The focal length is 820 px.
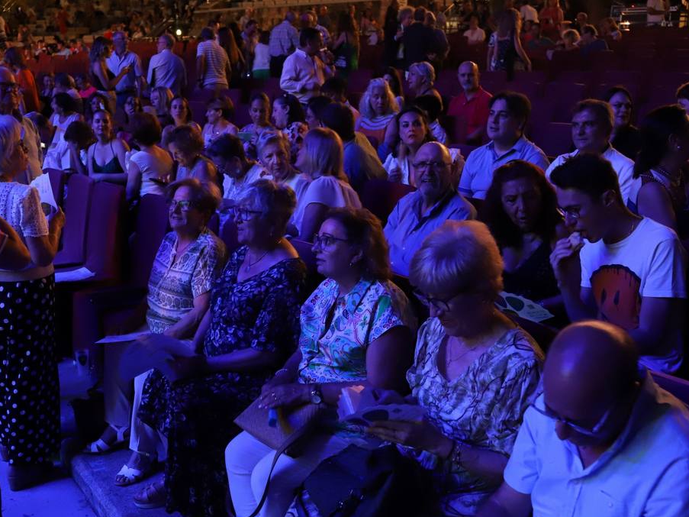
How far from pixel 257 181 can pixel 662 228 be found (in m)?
1.46

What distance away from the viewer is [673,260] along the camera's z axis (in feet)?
8.09

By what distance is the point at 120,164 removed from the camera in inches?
235

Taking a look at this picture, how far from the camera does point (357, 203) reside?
414 cm

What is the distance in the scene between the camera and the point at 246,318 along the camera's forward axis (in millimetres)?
2985

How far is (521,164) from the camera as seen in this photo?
3036 mm

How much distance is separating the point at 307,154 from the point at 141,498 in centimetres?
188

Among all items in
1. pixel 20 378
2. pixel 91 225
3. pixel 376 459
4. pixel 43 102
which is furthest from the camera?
pixel 43 102

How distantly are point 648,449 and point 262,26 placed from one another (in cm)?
2081

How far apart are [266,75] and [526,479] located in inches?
370

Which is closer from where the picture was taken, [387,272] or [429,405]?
[429,405]

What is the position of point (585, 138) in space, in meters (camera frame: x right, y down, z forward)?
(1.21, -0.60, 4.14)

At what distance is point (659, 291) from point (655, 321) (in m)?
0.09

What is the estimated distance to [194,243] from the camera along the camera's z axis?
3444mm

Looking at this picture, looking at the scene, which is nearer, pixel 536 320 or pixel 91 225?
pixel 536 320

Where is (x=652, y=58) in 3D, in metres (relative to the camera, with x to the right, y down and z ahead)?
(3.61, -2.34, 9.68)

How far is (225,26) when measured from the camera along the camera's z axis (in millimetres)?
11093

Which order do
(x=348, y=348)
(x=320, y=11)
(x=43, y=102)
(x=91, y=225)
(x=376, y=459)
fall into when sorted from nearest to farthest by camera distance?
(x=376, y=459)
(x=348, y=348)
(x=91, y=225)
(x=43, y=102)
(x=320, y=11)

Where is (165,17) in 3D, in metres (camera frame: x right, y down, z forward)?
(-5.08, -6.83, 23.37)

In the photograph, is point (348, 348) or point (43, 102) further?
point (43, 102)

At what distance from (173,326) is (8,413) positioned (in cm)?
76

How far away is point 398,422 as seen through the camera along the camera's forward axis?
6.68 feet

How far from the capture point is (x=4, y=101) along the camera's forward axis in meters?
4.74
